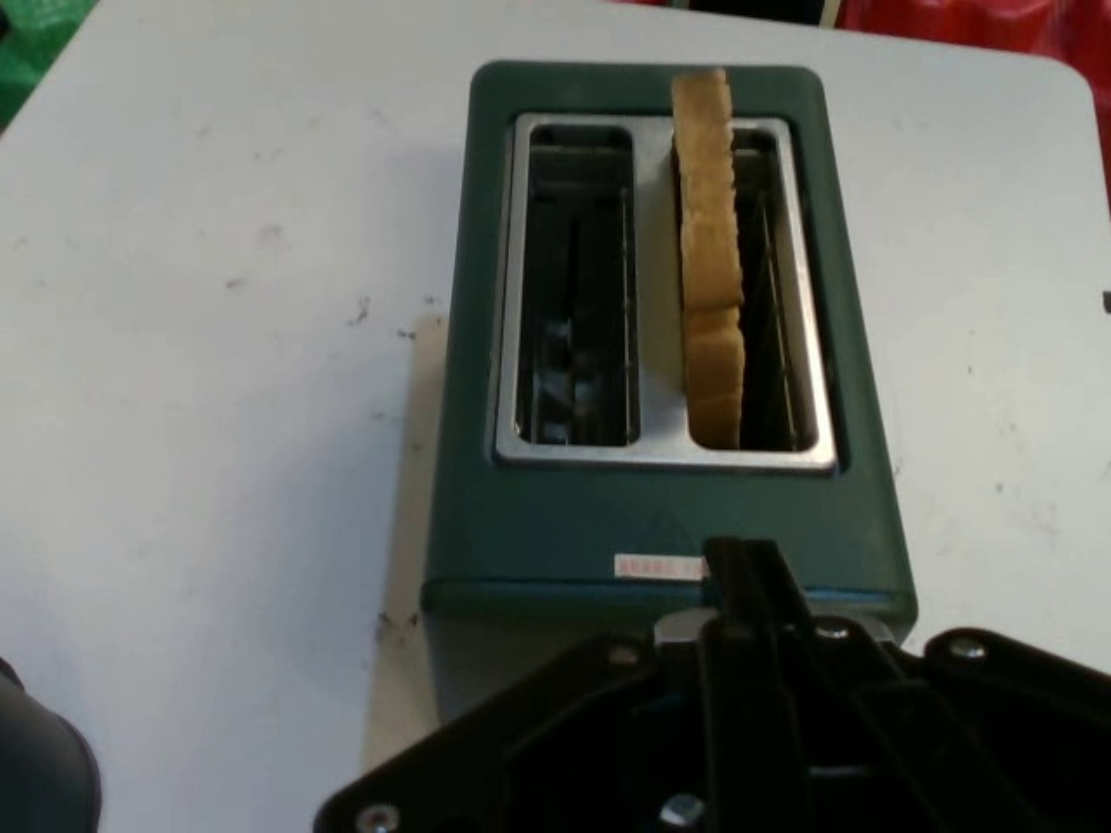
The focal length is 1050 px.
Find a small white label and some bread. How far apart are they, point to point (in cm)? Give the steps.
Small white label: at (657, 564), depth ≈ 26.7 cm
Bread: at (709, 278), depth ≈ 27.1 cm
Offset across the image ≈ 7.5 cm
Depth offset = 27.1 − 26.7 = 0.4 cm
Total distance = √(offset across the image² + depth offset²) = √(7.5² + 0.4²) = 7.5 cm
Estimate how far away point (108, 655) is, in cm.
41.5
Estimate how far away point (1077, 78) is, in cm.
62.4
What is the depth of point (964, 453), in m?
0.473
